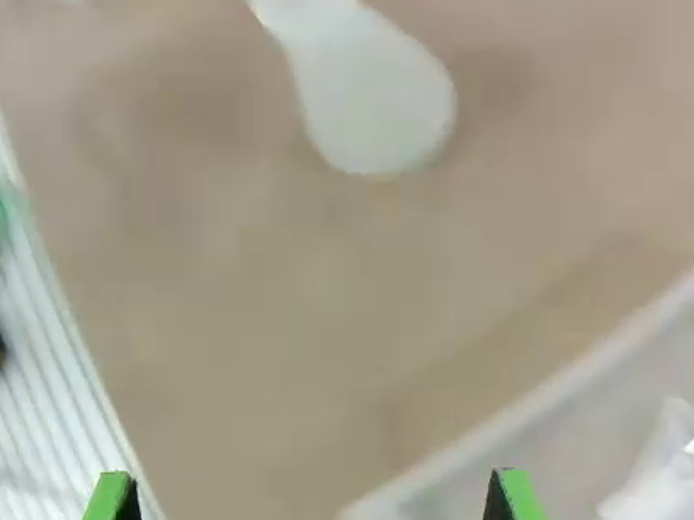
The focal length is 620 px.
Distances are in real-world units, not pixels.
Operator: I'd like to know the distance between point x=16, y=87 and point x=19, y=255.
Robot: 230 millimeters or so.
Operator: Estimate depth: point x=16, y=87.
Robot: 564 millimeters.
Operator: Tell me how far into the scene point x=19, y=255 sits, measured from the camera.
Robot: Estimated at 695 millimeters.
